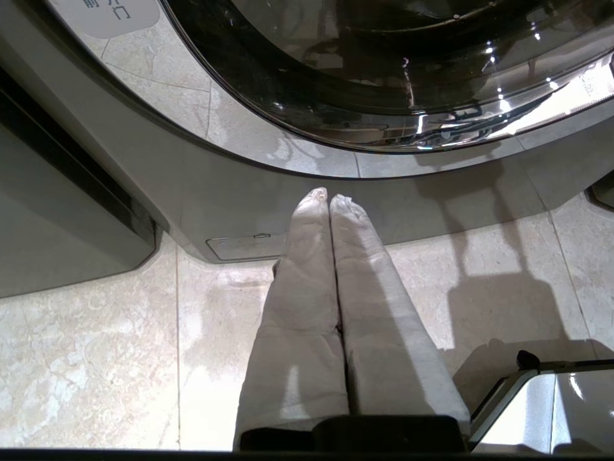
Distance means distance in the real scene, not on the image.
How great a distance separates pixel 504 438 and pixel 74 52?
1.552ft

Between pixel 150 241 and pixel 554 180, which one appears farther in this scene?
pixel 150 241

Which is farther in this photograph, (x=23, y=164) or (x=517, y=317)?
(x=517, y=317)

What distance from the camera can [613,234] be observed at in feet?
2.409

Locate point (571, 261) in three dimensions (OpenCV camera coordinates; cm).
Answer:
(44.6, 5.2, 71.9)

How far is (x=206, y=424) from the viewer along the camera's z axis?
0.642 metres

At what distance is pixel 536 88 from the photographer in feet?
1.225

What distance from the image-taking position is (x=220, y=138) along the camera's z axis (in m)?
0.331

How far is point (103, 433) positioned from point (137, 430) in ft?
0.179

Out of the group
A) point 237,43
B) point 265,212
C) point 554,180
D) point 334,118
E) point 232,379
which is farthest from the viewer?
point 232,379

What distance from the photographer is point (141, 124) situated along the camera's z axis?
31.8 centimetres

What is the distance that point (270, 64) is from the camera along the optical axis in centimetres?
31.0

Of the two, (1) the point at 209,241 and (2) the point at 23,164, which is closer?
(2) the point at 23,164

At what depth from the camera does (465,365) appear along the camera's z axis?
0.662m

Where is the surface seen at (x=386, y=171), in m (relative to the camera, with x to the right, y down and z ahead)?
(0.079, -0.059, 0.418)

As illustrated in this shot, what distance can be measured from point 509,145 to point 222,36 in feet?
0.949

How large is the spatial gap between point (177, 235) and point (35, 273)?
23.8 cm

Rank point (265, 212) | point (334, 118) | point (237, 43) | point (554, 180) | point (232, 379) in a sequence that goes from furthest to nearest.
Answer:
point (232, 379), point (554, 180), point (265, 212), point (334, 118), point (237, 43)

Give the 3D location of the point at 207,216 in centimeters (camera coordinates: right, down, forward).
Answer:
(-12.0, -1.7, 50.2)

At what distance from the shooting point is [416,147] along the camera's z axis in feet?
1.256

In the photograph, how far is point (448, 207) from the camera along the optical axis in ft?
1.950

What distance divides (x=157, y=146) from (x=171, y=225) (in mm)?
205

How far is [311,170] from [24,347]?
0.617 meters
